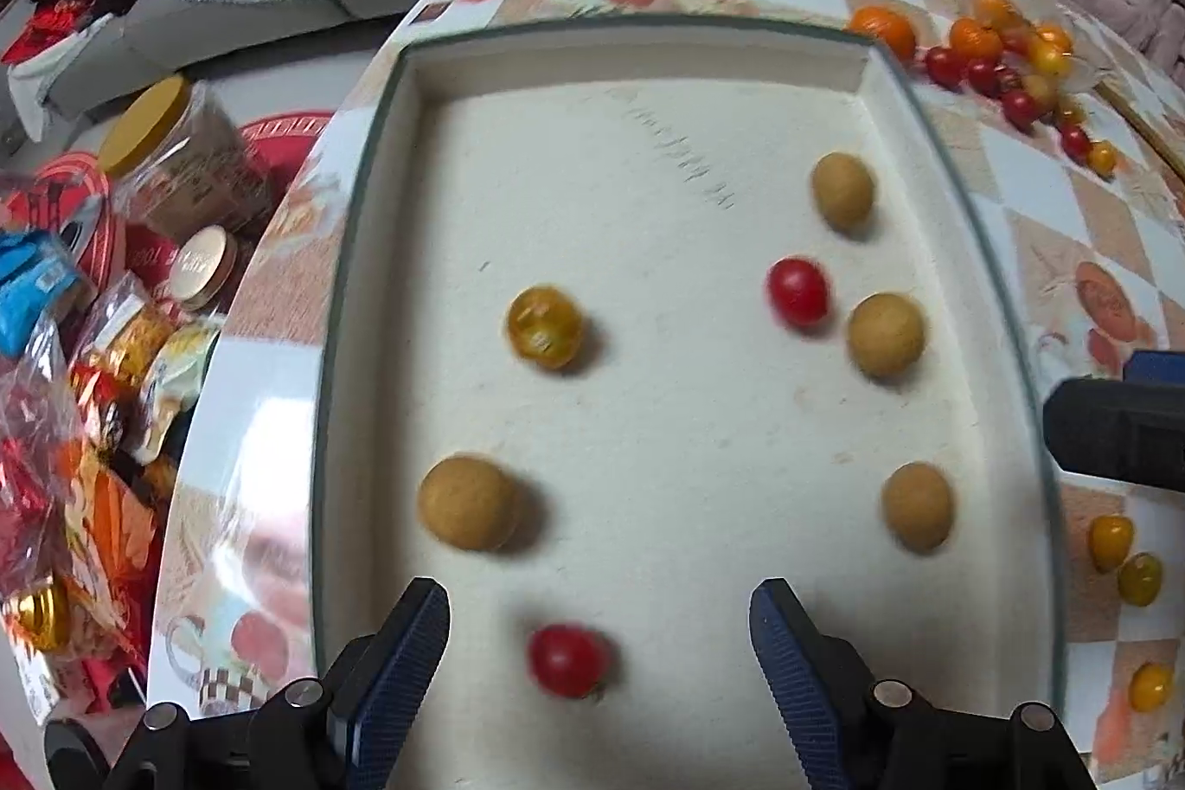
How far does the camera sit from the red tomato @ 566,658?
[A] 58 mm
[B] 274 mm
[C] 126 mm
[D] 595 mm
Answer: C
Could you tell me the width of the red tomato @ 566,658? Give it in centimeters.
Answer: 2.1 cm
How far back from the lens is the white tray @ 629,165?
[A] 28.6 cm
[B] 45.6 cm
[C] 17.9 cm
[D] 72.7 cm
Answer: C
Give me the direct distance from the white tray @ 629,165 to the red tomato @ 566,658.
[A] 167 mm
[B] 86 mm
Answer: A
